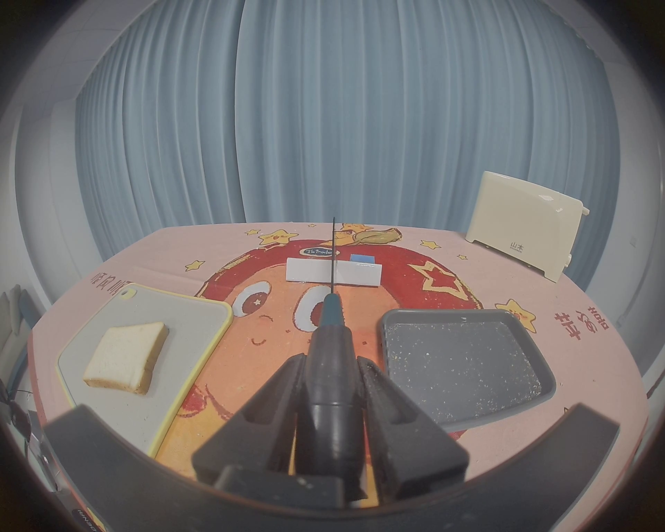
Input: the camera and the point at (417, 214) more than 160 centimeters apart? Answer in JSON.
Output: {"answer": false}
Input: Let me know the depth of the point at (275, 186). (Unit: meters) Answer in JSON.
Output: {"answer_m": 0.861}
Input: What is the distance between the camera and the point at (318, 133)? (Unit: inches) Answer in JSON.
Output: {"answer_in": 27.7}
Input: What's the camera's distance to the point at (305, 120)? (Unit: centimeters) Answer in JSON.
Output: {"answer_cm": 70.2}
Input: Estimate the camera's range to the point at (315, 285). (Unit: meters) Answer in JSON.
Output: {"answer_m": 0.215}
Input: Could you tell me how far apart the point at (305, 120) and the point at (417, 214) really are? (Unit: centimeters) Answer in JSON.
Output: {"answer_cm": 72.2}
